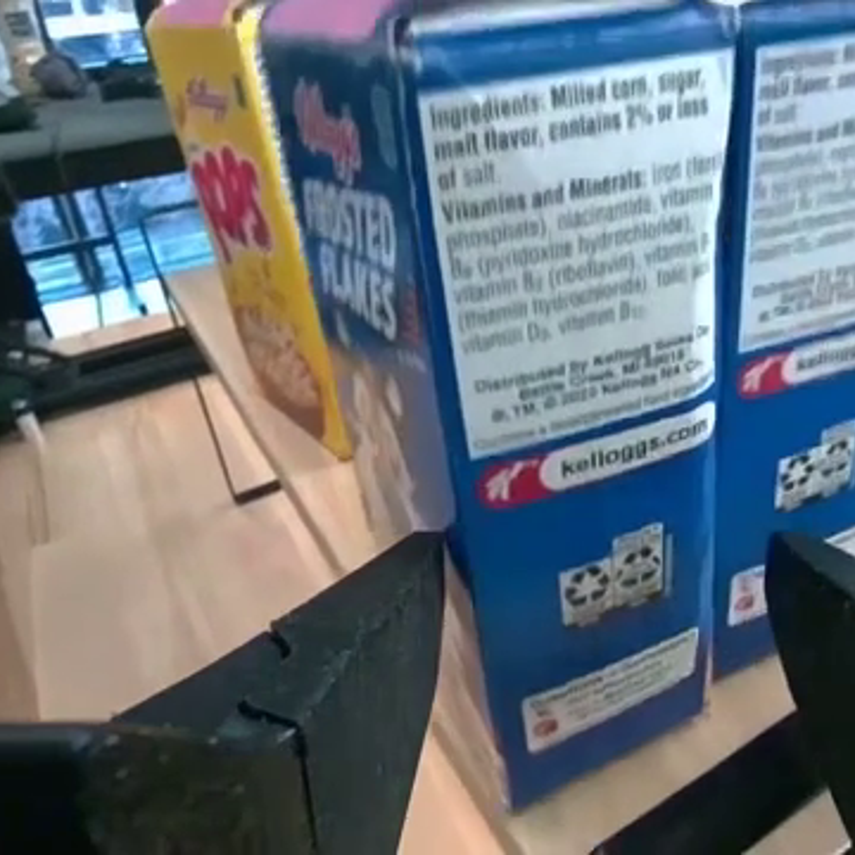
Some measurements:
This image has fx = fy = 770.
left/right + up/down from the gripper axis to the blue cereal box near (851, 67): 1.2 inches to the right / 2.5 inches up
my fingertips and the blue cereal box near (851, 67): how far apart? 2.9 inches
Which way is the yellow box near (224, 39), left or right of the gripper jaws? Left
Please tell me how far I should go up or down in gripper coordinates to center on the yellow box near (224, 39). 3.1 inches up
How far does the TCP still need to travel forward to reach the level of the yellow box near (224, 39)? 4.1 inches
